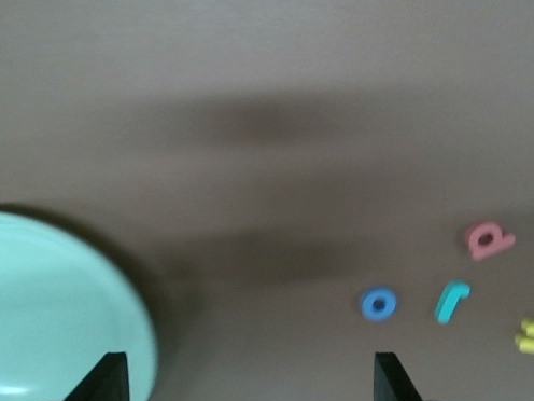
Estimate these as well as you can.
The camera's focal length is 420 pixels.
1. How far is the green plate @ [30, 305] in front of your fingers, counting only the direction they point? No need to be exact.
The forward distance from the fingertips along the gripper's axis to the green plate @ [30, 305] is 12 cm.
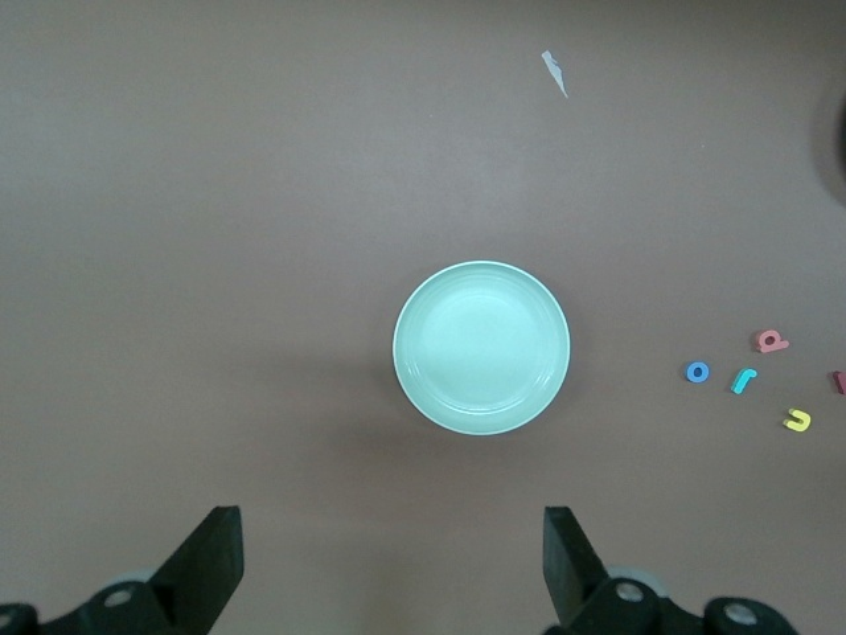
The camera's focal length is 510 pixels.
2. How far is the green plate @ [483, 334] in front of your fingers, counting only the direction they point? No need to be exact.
The forward distance from the fingertips along the gripper's axis to the green plate @ [483, 334] is 43 cm.
